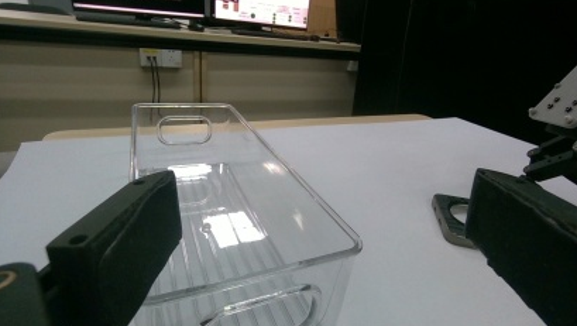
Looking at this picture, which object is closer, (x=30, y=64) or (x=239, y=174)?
(x=239, y=174)

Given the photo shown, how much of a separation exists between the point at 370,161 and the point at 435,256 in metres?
0.186

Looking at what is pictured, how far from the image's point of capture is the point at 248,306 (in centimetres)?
12.6

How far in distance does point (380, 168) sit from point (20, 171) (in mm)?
405

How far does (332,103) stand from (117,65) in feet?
3.894

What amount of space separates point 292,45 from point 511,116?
0.948 metres

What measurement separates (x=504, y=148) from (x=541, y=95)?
865 millimetres

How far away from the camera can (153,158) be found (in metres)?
0.334

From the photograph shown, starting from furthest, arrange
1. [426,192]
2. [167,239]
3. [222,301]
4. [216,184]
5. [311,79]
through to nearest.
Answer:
1. [311,79]
2. [426,192]
3. [216,184]
4. [222,301]
5. [167,239]

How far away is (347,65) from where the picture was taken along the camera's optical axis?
187.0cm

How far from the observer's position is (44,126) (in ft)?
4.087

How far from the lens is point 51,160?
33.9 cm

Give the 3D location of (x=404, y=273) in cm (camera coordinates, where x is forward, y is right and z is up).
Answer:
(22.8, 8.7, -8.3)

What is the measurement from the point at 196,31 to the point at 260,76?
383 mm

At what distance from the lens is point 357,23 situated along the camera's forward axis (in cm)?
208.6

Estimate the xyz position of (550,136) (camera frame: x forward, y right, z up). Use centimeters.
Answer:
(111.5, 97.5, 9.9)

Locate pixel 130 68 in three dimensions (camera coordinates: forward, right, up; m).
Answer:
(1.310, -0.679, 0.407)

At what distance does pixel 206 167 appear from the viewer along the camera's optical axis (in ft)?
1.160

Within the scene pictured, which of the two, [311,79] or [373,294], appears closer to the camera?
[373,294]

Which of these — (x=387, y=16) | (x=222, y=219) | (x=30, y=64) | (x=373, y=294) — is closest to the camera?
(x=373, y=294)

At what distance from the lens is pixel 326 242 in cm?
17.1

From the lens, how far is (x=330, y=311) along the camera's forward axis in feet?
0.494
